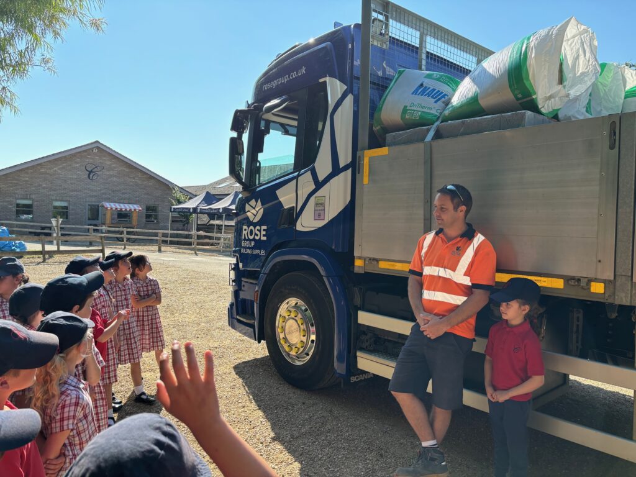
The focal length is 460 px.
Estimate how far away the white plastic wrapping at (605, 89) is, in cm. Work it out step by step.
Opposite edges: (611, 62), (602, 115)
Physical span ≈ 37.1 cm
Span in pixels = √((611 − 602)² + (115 − 62)²) = 54 px
Depth = focal length × physical span ÷ span in pixels = 460 × 37.1 ÷ 54 = 316.0 cm
